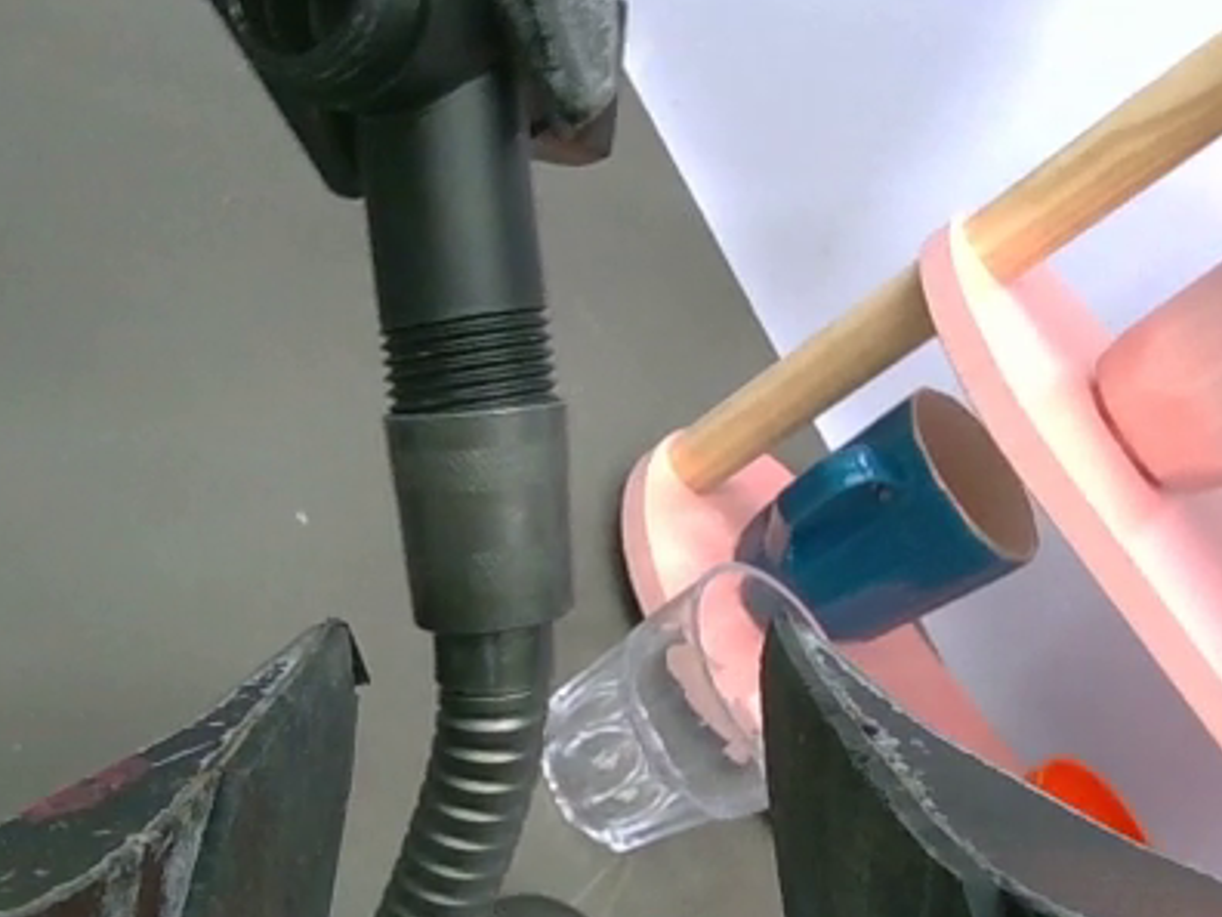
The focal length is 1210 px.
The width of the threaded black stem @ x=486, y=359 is 1.0cm.
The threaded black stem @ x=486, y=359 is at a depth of 13.6cm.
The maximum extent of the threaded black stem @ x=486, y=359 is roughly 1.8cm.
